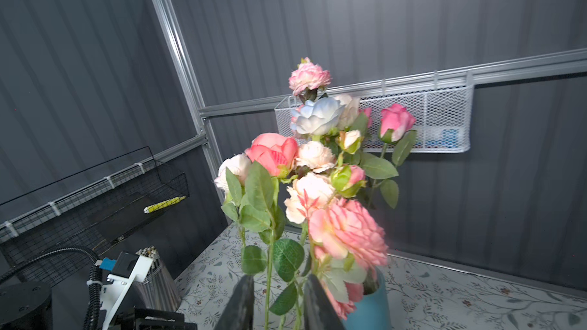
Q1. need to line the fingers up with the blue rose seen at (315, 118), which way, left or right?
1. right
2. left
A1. 1.

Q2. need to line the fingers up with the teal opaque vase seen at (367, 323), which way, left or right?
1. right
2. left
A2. 1.

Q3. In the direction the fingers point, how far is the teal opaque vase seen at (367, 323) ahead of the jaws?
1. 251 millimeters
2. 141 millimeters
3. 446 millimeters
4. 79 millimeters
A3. 2.

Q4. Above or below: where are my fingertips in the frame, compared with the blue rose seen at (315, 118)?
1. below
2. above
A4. 1.

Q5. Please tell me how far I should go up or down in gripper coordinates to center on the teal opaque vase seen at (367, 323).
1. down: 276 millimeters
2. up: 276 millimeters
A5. 1.

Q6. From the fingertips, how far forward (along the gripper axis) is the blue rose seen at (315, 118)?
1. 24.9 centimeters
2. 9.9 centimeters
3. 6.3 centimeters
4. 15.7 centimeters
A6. 1.

